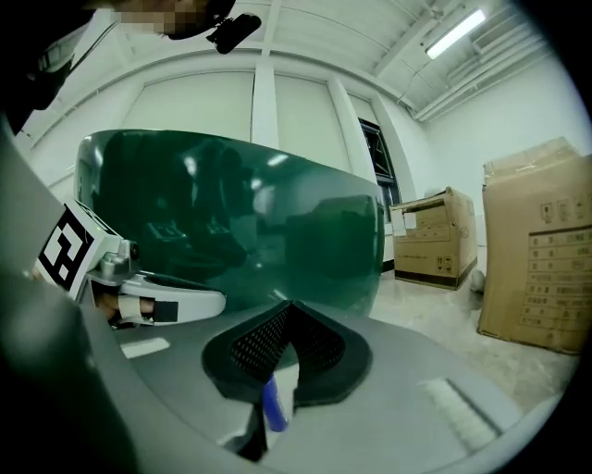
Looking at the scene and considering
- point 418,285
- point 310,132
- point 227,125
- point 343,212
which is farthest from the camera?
point 310,132

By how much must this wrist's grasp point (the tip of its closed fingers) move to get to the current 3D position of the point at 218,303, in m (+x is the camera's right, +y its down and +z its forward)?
(-0.071, 0.018, 0.019)

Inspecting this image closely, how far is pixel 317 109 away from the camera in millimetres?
1277

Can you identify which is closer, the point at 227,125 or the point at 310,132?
the point at 227,125

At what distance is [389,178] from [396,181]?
0.326 feet

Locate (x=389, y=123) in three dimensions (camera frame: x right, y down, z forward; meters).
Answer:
(1.352, -1.566, 1.423)

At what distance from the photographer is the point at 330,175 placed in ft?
1.018

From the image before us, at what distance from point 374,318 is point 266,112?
155.3 cm

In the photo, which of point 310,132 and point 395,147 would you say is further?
point 395,147

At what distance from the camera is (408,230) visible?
2.456 ft

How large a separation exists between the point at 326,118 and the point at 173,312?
6.179ft

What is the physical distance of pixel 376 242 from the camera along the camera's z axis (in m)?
0.404

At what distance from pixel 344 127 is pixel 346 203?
1.514 meters

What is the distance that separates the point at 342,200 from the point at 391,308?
1.864ft

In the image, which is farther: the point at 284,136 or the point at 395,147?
the point at 395,147

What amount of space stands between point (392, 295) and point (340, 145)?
4.741 ft

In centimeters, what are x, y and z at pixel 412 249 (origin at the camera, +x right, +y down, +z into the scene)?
(75.6, 9.6, 73.5)

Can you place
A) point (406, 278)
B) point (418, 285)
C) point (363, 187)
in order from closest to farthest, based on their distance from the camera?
point (363, 187), point (418, 285), point (406, 278)

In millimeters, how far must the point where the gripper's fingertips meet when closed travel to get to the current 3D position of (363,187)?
394

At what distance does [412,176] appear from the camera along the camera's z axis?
132.9 centimetres

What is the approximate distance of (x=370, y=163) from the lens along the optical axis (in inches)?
44.93

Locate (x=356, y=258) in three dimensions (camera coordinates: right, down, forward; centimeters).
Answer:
(17.1, 6.6, 36.0)

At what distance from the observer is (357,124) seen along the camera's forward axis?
46.03 inches

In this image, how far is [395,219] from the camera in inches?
32.97

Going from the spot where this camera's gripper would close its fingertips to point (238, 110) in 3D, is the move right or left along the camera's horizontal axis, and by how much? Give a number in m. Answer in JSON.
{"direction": "left", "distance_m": 0.539}

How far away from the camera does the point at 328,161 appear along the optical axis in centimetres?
123.7

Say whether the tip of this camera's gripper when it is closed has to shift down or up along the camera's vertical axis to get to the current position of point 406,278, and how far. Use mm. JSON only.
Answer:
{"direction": "down", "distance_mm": 243}
